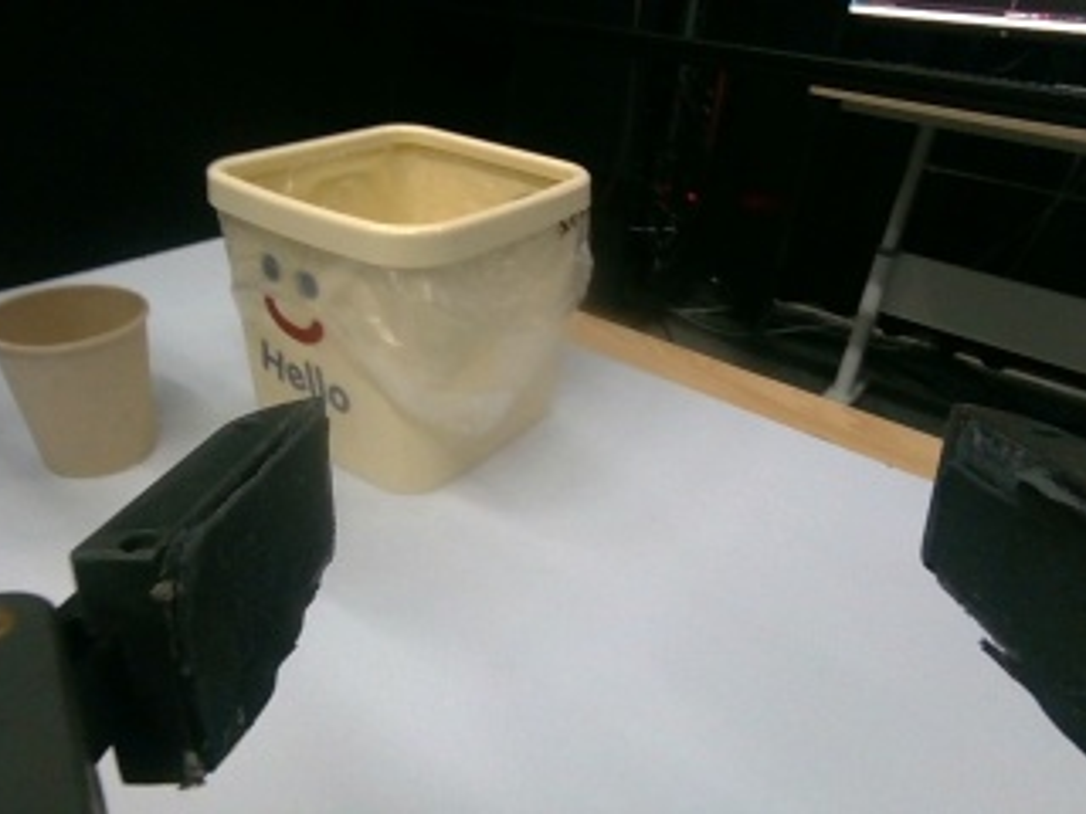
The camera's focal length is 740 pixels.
How broad is the cream square bin at (419, 327)? Give it in centimeters. Just the number.
Answer:
18.9
What would the tan paper cup at (83, 367) measure tip to tip? Give it in centimeters. Just the number.
Answer:
10.0
